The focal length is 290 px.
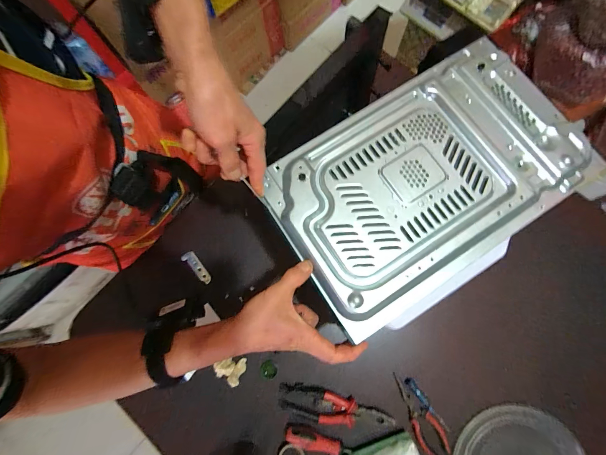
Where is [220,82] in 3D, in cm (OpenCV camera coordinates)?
(-7.9, -13.8, 27.4)

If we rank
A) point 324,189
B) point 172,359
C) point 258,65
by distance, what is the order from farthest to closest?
point 258,65
point 324,189
point 172,359

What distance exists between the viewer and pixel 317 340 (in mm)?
343

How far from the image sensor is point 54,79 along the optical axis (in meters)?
0.262

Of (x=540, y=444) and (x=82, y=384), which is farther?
(x=540, y=444)

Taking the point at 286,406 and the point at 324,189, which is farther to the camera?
the point at 286,406

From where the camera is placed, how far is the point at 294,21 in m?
1.396

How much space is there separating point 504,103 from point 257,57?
136.5cm

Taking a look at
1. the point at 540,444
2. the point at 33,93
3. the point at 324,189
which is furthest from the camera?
the point at 540,444

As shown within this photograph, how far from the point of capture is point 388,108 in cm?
41.5

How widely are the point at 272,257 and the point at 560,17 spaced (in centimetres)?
118.7

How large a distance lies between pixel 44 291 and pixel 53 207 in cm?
109.8

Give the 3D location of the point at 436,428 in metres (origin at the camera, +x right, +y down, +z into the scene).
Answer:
(0.242, 0.363, 0.522)

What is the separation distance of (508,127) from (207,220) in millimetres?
556

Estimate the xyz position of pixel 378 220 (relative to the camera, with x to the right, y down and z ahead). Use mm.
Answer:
(99, -9, 374)

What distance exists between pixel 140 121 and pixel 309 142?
0.275m

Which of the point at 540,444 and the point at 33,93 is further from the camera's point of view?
the point at 540,444

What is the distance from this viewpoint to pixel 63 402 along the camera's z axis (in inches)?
12.74

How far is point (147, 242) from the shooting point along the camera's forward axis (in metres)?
0.568

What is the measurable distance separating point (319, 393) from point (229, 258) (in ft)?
1.042

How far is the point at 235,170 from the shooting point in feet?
1.113

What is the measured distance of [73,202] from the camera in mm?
307

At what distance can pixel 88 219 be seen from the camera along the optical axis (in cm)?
36.1
